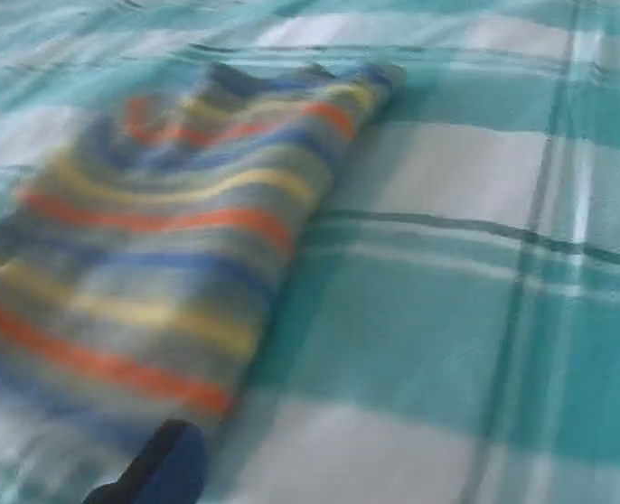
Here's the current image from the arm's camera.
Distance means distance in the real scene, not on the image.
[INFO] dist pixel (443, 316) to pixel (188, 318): 96 millimeters
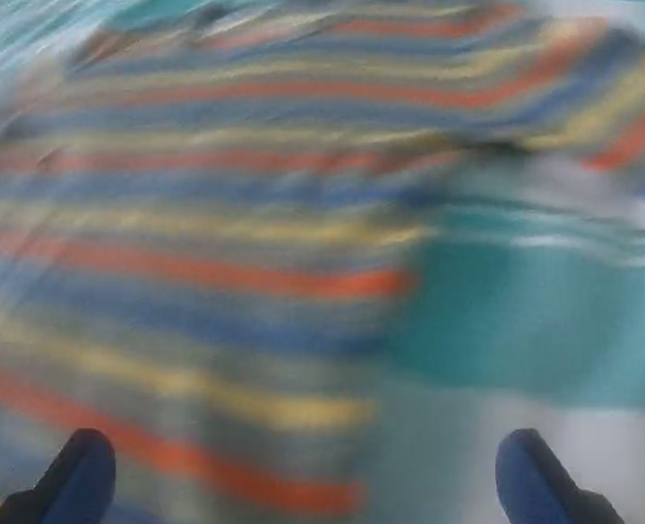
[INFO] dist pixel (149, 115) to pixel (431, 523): 312 millimeters
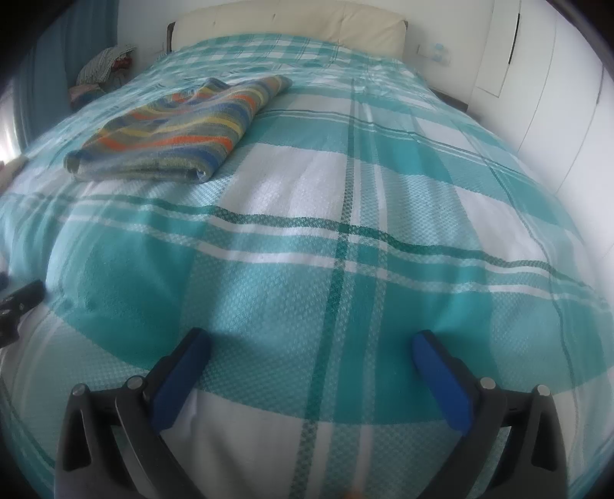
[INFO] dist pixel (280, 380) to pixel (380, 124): 250 millimeters
